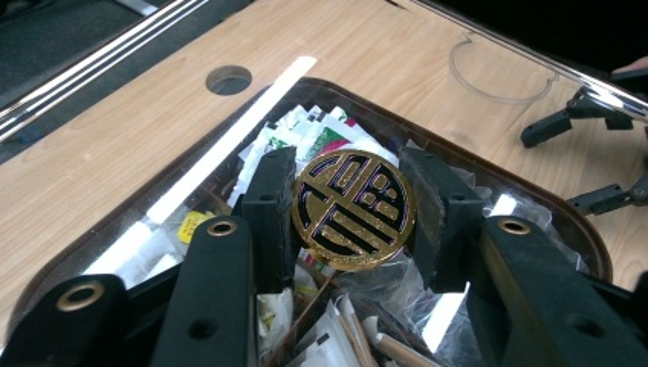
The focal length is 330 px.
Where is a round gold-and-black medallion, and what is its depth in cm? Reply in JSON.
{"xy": [353, 210], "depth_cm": 9.4}
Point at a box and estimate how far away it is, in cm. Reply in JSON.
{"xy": [581, 230], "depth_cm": 20.1}
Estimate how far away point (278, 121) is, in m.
0.27
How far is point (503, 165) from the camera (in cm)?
30.5
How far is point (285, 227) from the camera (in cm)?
8.4
